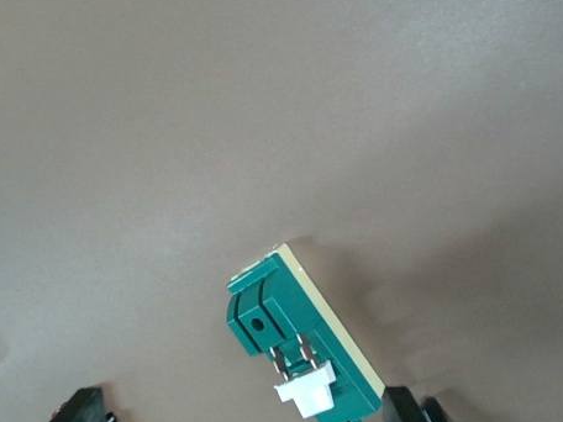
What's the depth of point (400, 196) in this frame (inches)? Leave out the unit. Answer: 10.9
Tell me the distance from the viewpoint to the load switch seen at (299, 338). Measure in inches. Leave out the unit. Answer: 11.3
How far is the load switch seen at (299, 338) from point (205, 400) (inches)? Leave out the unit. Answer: 5.7
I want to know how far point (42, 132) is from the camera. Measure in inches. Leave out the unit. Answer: 14.8
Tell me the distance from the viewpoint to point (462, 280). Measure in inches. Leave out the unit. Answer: 10.9
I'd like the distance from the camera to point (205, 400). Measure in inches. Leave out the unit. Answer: 15.2
